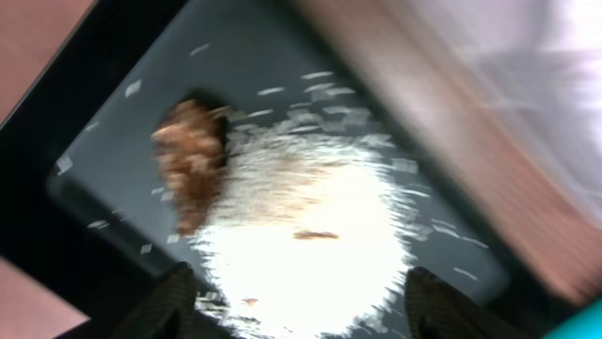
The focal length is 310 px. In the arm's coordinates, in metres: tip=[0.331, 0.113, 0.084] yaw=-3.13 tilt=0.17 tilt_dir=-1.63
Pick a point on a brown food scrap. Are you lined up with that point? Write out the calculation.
Brown food scrap: at (189, 133)
Where the gripper would land: (298, 186)
Error right in the picture ≈ -0.055 m
Error up in the picture ≈ 0.033 m
Picture right, in the arm's axes = (cos(yaw), sin(yaw)) = (cos(-3.13), sin(-3.13)) = (-1.000, -0.012)
Picture up, in the arm's axes = (-sin(yaw), cos(yaw)) = (0.012, -1.000)
Move = error right · picture right + error up · picture up = -0.055 · (-1.000, -0.012) + 0.033 · (0.012, -1.000) = (0.055, -0.032) m
Goal = tip + move = (0.331, 0.113) + (0.055, -0.032) = (0.386, 0.081) m
Length of the move = √(0.055² + (-0.032)²) = 0.064 m
Lined up (within 0.02 m)? 0.064 ≥ 0.02, so no
